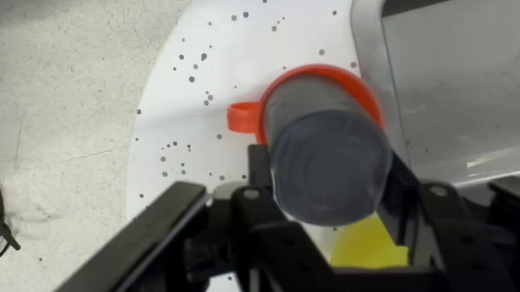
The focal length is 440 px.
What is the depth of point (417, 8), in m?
0.270
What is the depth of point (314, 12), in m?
0.223
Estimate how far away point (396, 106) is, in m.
0.229
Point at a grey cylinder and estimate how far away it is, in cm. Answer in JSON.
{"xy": [330, 154], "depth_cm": 14.9}
